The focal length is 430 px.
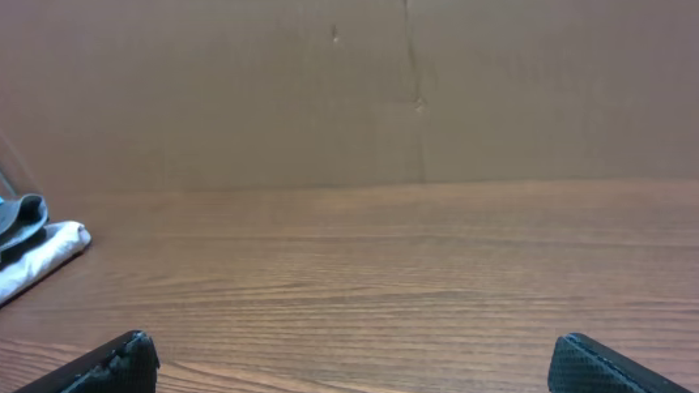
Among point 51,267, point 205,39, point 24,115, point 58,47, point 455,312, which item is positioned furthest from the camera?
point 24,115

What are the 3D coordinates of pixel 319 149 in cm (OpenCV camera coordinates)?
(-4.6, -7.3, 65.8)

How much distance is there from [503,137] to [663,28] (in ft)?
0.682

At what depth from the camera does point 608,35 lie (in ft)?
1.600

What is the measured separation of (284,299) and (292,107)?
1.034ft

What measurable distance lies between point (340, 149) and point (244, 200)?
0.592 feet

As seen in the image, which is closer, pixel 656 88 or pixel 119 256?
pixel 656 88

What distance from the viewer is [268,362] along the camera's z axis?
0.356 metres

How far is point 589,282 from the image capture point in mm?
380

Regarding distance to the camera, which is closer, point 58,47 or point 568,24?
point 568,24

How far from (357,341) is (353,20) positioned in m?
0.406

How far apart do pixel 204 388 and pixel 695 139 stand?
607mm

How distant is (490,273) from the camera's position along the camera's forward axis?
41.6cm

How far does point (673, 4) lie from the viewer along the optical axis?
18.00 inches

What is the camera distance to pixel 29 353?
41.7 cm

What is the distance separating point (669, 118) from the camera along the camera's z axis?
506 millimetres

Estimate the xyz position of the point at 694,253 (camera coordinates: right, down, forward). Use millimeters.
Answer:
(326, 54, 393)

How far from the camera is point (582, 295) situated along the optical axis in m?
0.366

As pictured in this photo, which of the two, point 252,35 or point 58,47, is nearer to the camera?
point 252,35

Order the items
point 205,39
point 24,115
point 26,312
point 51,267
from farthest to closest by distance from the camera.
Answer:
point 24,115
point 205,39
point 51,267
point 26,312

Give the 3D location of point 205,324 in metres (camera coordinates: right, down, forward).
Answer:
(-0.141, 0.126, 0.416)

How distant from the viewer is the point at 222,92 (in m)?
0.656

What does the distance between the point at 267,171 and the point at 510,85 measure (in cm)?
39.1
